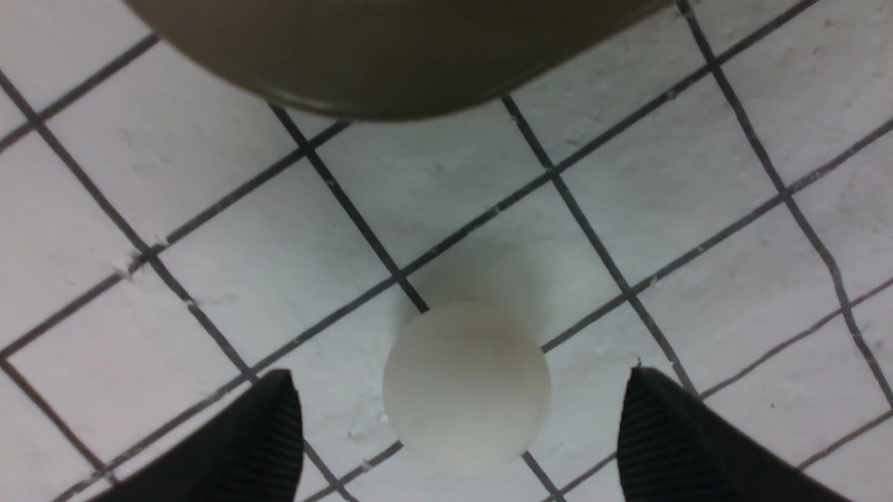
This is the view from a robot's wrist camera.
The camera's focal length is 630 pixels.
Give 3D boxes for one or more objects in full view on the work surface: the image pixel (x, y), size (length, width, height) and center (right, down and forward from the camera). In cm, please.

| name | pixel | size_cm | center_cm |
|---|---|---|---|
| white ball | [467, 387] | [3.7, 3.5, 3.2] | [0.4, 2.9, 15.0] |

